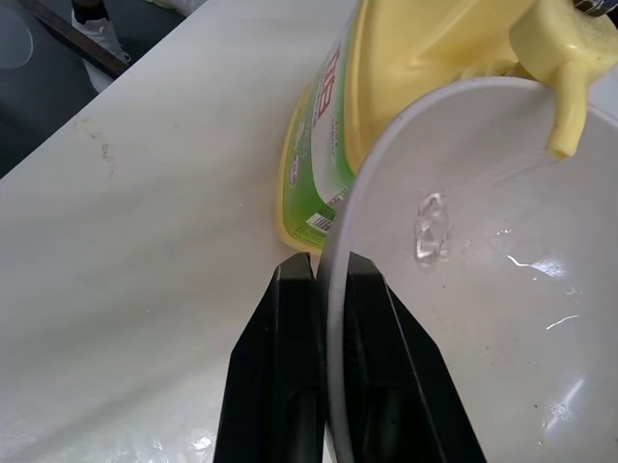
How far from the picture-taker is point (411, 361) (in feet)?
0.204

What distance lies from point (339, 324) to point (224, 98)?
25.4cm

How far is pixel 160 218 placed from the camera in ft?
0.818

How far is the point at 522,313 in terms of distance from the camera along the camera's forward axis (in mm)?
139

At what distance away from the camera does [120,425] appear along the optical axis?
214 millimetres

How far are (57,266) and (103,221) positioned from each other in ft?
0.121

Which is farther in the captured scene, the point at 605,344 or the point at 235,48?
the point at 235,48

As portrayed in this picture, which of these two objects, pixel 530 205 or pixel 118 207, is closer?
pixel 530 205

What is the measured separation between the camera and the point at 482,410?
0.129 metres

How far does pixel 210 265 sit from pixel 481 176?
0.179 metres

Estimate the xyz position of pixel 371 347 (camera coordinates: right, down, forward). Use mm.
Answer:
(11, 19, 63)

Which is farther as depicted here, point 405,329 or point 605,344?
point 605,344

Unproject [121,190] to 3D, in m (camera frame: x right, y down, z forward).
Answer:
(-0.118, -0.026, 0.245)

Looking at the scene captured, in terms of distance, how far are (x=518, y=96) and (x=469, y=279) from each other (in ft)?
0.213

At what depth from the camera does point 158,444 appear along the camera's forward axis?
21.8 centimetres

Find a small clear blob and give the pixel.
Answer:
(433, 227)

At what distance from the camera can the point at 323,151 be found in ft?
0.599

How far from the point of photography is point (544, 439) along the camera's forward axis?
5.07 inches
